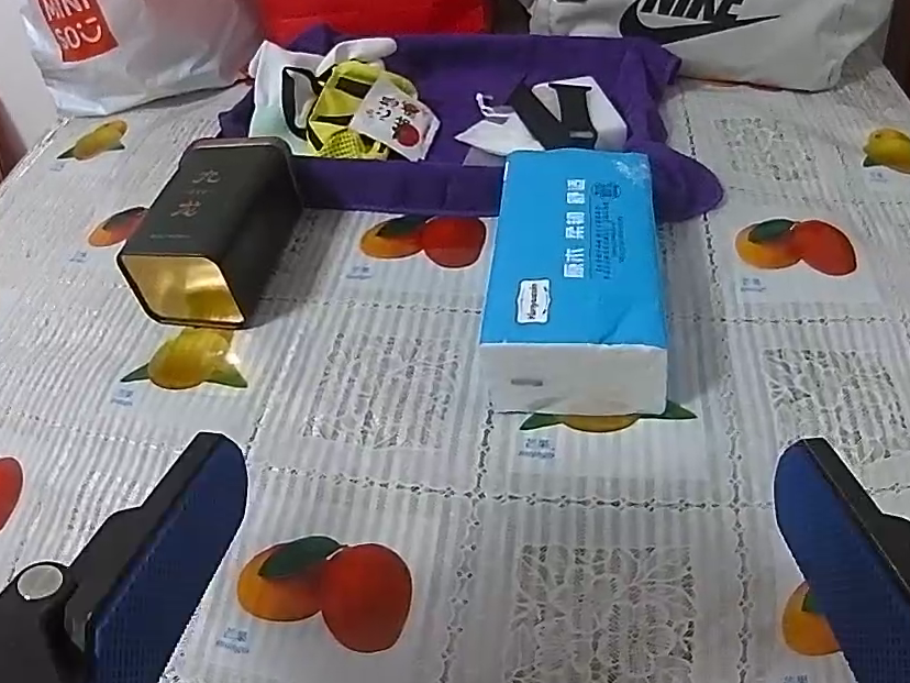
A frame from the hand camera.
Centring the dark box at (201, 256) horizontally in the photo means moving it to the right.
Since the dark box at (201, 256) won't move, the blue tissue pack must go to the left in the image to meet it.
